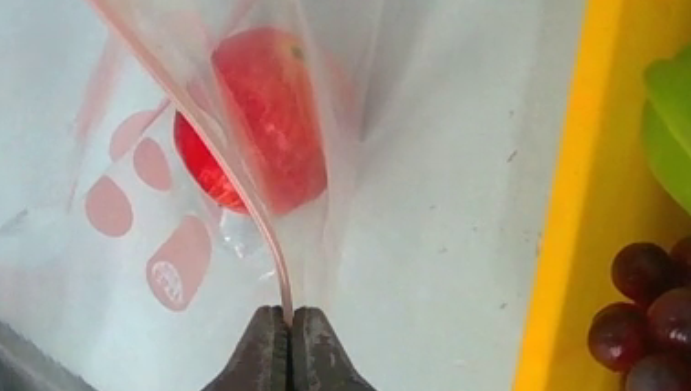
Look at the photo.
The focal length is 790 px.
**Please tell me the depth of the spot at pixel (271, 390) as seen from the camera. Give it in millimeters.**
Approximately 98 mm.

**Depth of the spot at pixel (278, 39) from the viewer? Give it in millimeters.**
Around 363 mm.

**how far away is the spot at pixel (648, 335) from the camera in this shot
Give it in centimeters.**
Approximately 25.0 cm.

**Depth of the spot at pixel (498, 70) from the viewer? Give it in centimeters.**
Approximately 33.7 cm.

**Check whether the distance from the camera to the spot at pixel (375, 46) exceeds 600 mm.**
No

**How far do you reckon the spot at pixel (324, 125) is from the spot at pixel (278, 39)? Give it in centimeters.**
I get 4.4 cm.

